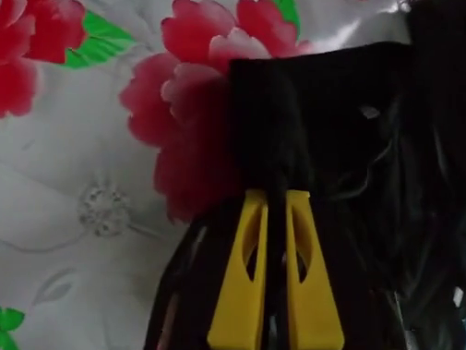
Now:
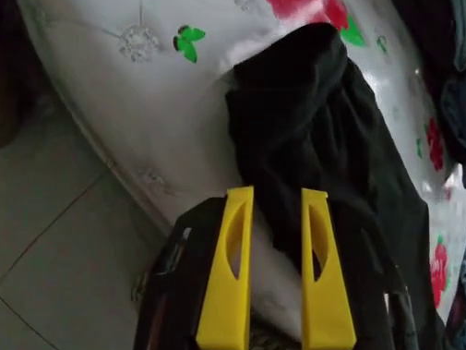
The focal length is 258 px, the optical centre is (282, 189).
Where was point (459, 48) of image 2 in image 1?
out of view
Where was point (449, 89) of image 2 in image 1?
out of view
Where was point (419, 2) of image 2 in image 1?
[460, 100]
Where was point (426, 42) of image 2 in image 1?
[457, 152]
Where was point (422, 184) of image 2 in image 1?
hidden
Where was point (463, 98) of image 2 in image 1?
out of view
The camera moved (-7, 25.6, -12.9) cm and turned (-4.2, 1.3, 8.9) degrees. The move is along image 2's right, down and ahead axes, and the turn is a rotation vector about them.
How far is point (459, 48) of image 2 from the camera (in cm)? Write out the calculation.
Same point in image 1: out of view, so can't triangulate
Depth by eye ≈ 55.9 cm
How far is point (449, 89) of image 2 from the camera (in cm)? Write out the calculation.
Same point in image 1: out of view, so can't triangulate
Depth by eye ≈ 64.5 cm
